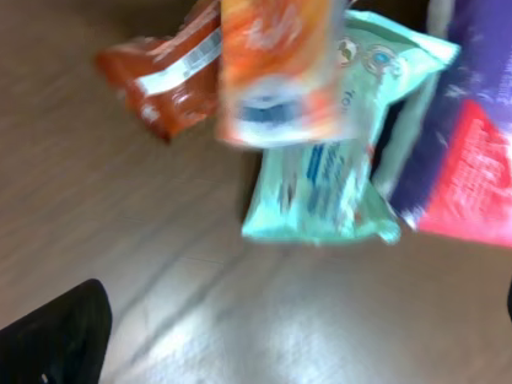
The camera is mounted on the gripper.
jaw alignment to the red snack packet @ (161, 70): 5.8 cm left / 3.7 cm up
claw tip to the mint-green packet @ (317, 205) distance: 9.2 cm
forward reach from the fingertips to the red snack packet @ (161, 70): 9.6 cm
